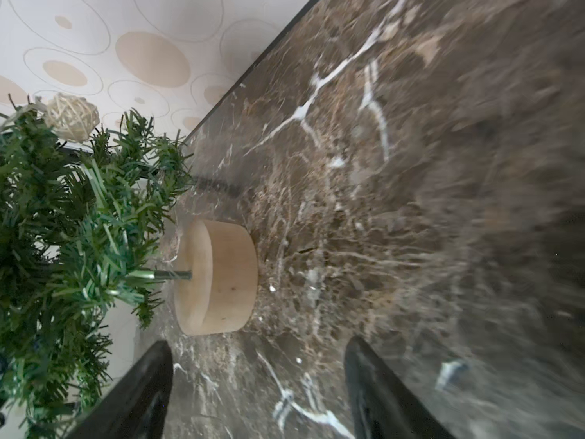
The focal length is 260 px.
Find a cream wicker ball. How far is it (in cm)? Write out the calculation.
Pixel: (73, 120)
Opposite edges: (57, 135), (84, 98)
Apparent size = √((84 - 57)² + (135 - 98)²) = 46 px
True size ≈ 2.8 cm
Distance from the camera = focal length × true size / apparent size = 260 × 2.8 / 46 = 15.8 cm
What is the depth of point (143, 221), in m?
0.16
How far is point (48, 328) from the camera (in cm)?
17.7
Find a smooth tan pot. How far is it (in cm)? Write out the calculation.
Pixel: (214, 299)
Opposite edges: (192, 277), (258, 281)
Apparent size = √((258 - 192)² + (281 - 277)²) = 66 px
True size ≈ 6.5 cm
Distance from the camera = focal length × true size / apparent size = 260 × 6.5 / 66 = 25.6 cm
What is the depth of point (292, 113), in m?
0.25
